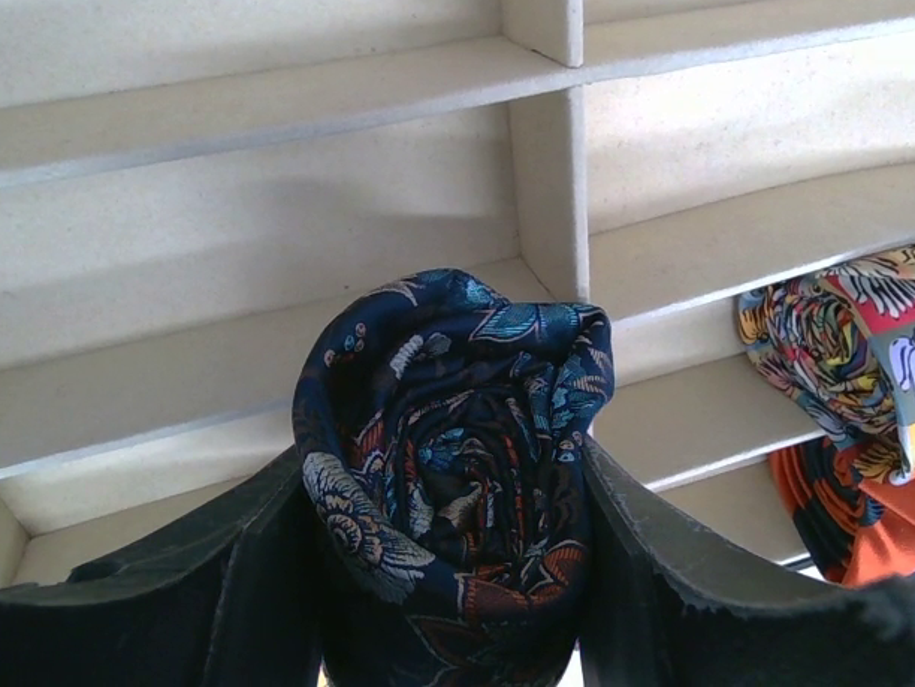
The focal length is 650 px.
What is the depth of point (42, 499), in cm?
18.6
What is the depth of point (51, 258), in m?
0.153
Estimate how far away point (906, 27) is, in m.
0.136
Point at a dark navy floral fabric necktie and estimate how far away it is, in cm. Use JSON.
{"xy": [455, 388], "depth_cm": 12.3}
